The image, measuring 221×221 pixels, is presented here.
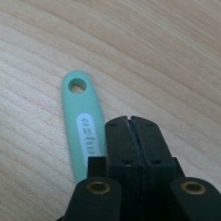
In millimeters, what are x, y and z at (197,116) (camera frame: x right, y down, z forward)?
(41, 3, 136)

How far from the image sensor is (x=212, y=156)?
0.427 ft

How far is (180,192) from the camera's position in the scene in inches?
2.75

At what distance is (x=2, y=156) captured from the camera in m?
0.123

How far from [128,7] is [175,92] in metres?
0.053

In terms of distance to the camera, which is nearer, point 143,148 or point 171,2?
point 143,148

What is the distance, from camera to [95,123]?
0.368 ft

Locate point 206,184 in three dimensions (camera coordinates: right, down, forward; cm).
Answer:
(2.5, 1.9, 7.4)

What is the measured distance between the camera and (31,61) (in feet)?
0.460

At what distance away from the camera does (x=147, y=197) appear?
0.254 feet

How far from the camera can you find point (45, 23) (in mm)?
148

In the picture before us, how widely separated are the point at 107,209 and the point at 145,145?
2.9cm

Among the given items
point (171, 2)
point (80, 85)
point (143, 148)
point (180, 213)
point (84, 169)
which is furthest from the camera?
point (171, 2)

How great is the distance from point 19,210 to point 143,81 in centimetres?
8.0

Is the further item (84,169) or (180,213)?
(84,169)

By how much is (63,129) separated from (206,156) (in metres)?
0.066

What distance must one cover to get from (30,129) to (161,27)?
0.278 ft

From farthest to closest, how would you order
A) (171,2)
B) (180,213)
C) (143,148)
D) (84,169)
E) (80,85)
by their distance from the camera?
(171,2) > (80,85) > (84,169) > (143,148) > (180,213)

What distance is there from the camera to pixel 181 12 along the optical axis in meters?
0.157

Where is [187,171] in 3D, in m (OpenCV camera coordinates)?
(0.034, 0.027, 0.127)

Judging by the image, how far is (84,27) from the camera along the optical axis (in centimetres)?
14.9

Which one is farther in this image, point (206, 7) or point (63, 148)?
point (206, 7)
